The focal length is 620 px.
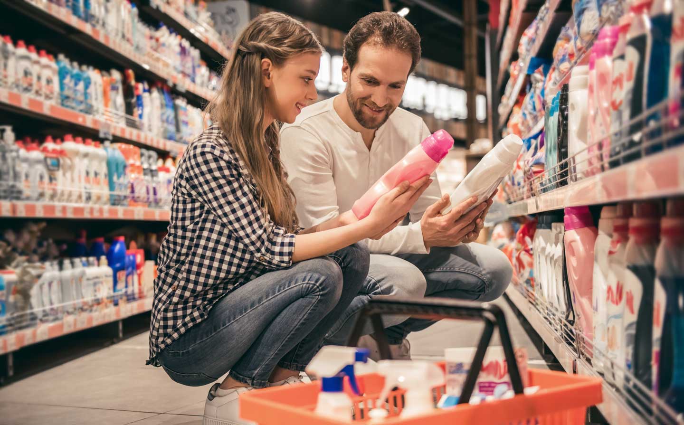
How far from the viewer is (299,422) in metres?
0.84

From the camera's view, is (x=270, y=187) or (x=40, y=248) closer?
(x=270, y=187)

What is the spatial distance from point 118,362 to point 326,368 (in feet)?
6.81

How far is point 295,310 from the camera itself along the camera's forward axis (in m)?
1.47

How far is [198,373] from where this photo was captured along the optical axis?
1543mm

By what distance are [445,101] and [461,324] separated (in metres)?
11.6

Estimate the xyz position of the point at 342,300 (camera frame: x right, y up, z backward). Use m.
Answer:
(0.00, -0.24, -1.66)

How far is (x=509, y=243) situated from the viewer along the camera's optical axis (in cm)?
345

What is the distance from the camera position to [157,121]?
13.0ft

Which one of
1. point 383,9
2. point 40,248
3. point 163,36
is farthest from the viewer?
point 383,9

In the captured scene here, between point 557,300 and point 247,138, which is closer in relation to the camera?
point 247,138

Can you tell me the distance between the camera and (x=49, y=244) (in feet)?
9.85

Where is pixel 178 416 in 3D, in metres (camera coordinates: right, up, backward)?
(-0.47, -0.58, -1.77)

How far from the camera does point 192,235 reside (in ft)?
4.94

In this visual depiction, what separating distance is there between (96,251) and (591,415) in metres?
2.62

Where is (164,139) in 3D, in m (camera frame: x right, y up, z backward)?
(-1.14, 0.47, -3.98)

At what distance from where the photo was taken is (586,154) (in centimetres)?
134

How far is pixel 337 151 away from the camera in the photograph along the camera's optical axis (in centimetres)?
205

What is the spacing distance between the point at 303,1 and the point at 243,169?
9.35 meters

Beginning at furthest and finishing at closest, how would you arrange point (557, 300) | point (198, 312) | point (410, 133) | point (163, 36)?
1. point (163, 36)
2. point (410, 133)
3. point (557, 300)
4. point (198, 312)

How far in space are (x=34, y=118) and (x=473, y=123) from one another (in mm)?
7895

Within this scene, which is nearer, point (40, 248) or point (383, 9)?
point (40, 248)

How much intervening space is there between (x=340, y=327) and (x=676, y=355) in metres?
1.11
